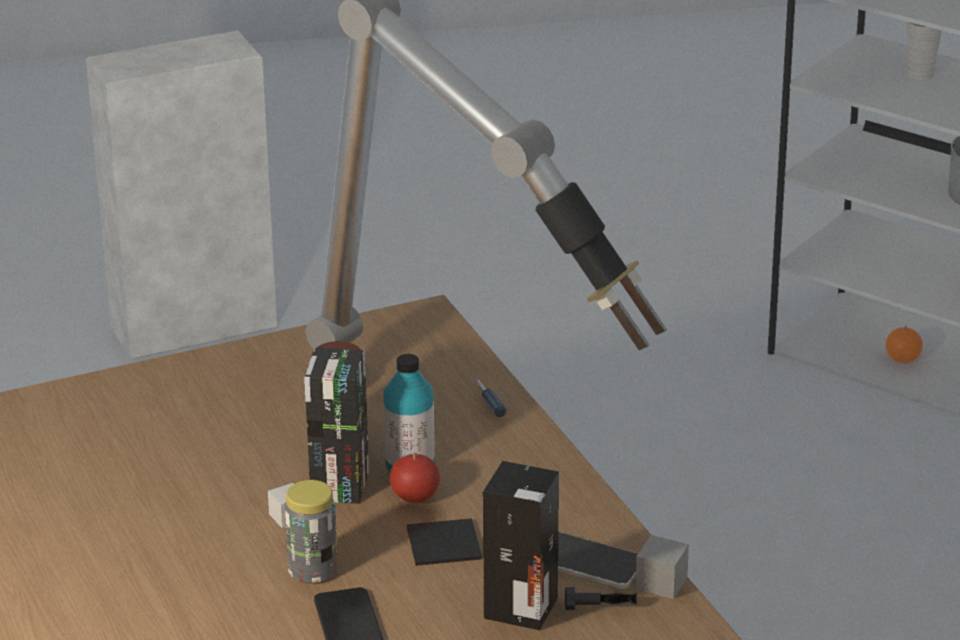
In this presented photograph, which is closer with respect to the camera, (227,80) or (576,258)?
(576,258)

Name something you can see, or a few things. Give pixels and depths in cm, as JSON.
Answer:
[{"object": "box", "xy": [337, 421], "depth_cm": 334.2}]

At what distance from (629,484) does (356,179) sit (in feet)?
4.67

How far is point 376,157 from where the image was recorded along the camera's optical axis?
5.87 meters

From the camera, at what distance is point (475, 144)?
5925 millimetres

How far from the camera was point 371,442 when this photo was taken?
3534mm

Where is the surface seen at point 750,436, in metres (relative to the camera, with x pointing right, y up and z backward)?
(0.512, -0.220, -4.838)

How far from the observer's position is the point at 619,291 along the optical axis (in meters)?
5.32

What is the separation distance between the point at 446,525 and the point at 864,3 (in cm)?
171.4

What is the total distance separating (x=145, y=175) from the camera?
4.92 m

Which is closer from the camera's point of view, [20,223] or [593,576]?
[593,576]

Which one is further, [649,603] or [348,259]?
[348,259]

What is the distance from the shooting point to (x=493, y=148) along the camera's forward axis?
3201 mm

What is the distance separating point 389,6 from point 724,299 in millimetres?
2116

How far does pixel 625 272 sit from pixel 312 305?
6.936ft

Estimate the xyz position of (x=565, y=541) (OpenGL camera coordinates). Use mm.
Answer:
(111, -287, -3311)

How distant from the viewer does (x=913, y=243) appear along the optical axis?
5070 millimetres

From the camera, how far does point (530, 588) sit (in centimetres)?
313.3
